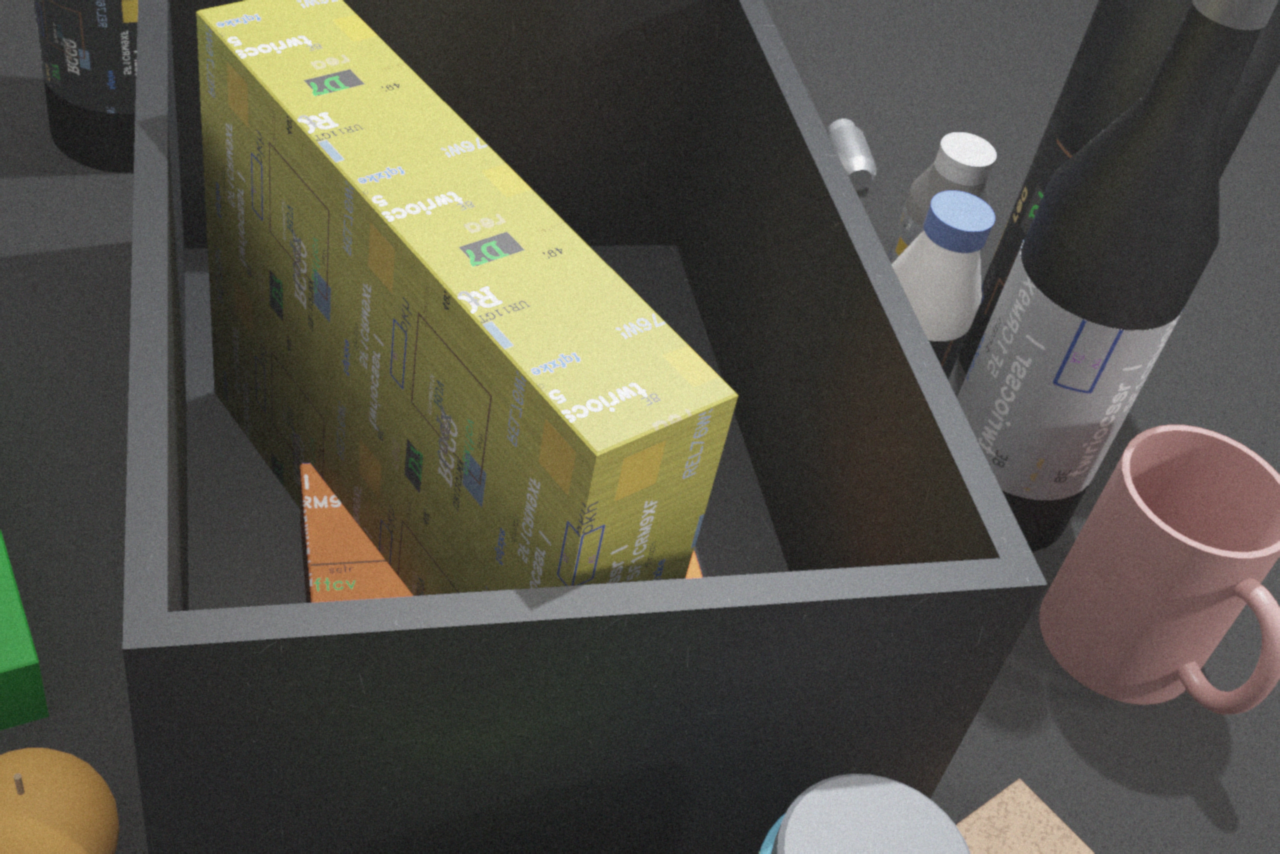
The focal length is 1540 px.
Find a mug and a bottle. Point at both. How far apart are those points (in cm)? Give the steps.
Mug: pixel (1164, 583), depth ≈ 66.2 cm
Bottle: pixel (1106, 275), depth ≈ 65.0 cm
Gap in the image plane ≈ 13.4 cm
Depth gap = 66.2 − 65.0 = 1.2 cm
Straight-line distance = √(gap in the image plane² + depth gap²) = √(13.4² + 1.2²) = 13.5 cm
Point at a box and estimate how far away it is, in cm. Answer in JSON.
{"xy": [433, 325], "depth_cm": 53.5}
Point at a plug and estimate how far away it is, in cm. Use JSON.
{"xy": [853, 152], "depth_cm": 95.9}
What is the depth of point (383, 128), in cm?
57.4
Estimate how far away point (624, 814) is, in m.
0.581
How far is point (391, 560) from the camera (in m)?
0.642
